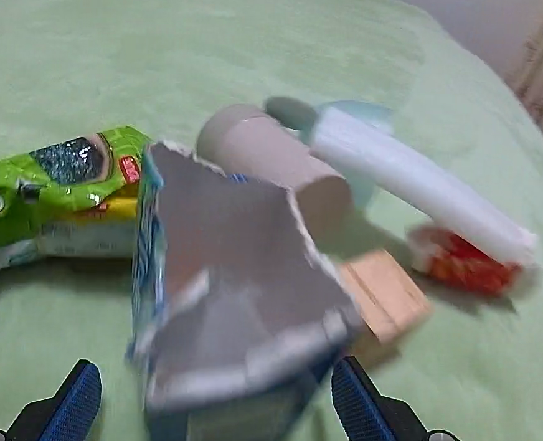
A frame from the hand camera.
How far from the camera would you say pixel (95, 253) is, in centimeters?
14.0 centimeters.
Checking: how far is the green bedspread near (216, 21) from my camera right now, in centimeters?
44.8 centimeters.
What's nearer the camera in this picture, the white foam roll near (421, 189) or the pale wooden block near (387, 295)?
The pale wooden block.
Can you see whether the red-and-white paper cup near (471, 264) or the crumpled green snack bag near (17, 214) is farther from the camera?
The red-and-white paper cup.
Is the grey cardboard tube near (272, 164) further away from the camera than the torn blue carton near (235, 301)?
Yes.
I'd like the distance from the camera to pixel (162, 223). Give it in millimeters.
82 millimeters.
